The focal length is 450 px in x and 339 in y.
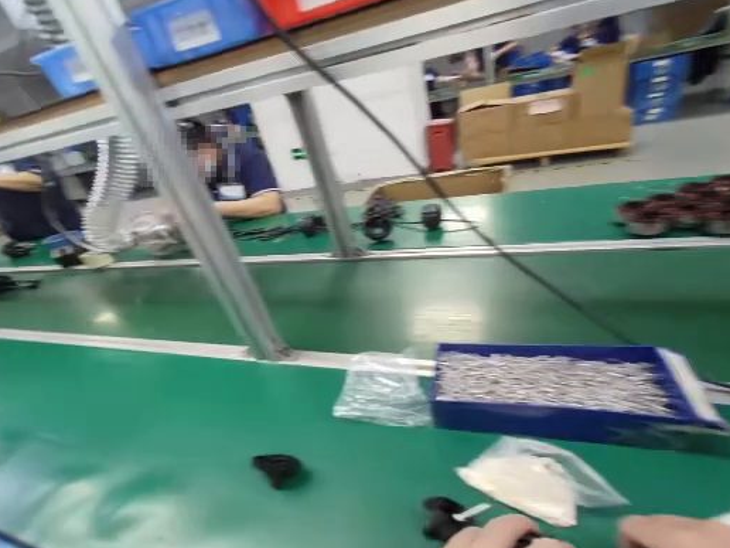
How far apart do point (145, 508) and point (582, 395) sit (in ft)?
1.665

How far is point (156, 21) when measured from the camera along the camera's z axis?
43.0 cm

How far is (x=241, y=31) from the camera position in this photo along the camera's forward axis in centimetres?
41.8

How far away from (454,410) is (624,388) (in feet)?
0.578

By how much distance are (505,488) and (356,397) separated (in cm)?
20.8

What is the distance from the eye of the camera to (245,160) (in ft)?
5.156

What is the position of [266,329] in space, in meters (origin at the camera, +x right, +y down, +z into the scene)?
(-0.151, 0.114, 0.665)

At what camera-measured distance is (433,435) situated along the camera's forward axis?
524 millimetres

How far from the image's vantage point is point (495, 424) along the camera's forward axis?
49.2 centimetres

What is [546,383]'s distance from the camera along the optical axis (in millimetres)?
528

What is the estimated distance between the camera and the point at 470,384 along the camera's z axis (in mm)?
534

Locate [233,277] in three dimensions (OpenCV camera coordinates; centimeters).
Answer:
(-18.0, 0.6, 59.6)

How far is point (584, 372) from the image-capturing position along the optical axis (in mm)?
541

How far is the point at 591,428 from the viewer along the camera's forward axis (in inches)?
18.68

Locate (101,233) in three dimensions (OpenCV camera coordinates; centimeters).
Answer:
(-69.7, -14.6, 110.2)
